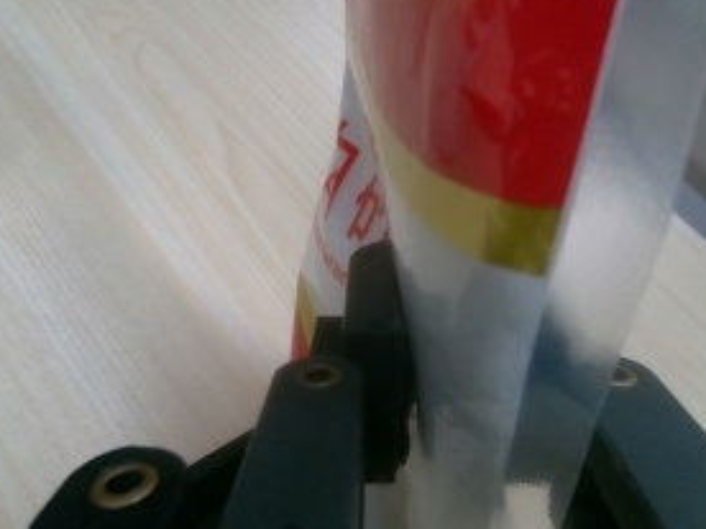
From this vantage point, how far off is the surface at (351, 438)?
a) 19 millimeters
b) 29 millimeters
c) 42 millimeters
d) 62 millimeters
d

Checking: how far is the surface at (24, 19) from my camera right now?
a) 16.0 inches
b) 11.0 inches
b

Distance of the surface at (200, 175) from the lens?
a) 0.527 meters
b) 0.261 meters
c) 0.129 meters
b

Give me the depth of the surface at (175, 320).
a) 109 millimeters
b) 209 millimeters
b

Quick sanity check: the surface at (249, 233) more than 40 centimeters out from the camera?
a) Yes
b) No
b

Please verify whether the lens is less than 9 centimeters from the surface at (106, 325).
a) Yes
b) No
b

